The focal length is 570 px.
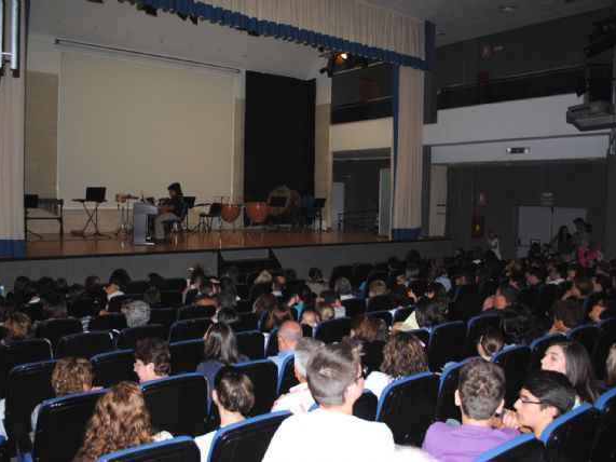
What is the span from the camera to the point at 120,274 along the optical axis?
7.83 meters

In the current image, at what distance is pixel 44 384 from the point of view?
3.64m

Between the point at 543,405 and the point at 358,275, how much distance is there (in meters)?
7.13

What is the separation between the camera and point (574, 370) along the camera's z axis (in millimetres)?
3357

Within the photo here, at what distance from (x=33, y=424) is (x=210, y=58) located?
14.2m

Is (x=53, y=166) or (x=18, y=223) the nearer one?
(x=18, y=223)

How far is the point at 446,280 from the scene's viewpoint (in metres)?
7.91

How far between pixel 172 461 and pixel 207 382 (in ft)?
4.07

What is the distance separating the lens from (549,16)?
43.2 feet

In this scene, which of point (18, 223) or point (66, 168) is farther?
point (66, 168)

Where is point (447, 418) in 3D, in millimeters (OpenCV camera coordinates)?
(873, 1174, 3573)

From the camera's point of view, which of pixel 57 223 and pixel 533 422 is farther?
pixel 57 223

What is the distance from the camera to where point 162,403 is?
3.15m

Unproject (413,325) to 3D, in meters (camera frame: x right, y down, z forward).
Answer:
(1.00, 0.89, 5.37)

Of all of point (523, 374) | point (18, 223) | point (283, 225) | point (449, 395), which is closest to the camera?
point (449, 395)

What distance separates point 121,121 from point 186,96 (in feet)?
6.49

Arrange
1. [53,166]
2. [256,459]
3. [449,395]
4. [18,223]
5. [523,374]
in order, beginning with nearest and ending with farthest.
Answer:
[256,459], [449,395], [523,374], [18,223], [53,166]

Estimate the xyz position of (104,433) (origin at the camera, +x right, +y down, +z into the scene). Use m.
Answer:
(-0.83, 0.83, 2.33)

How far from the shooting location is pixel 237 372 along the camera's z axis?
2.70 metres

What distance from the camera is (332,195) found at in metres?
18.4

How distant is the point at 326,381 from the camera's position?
80.0 inches

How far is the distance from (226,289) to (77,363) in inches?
128

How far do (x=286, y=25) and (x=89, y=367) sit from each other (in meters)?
8.78
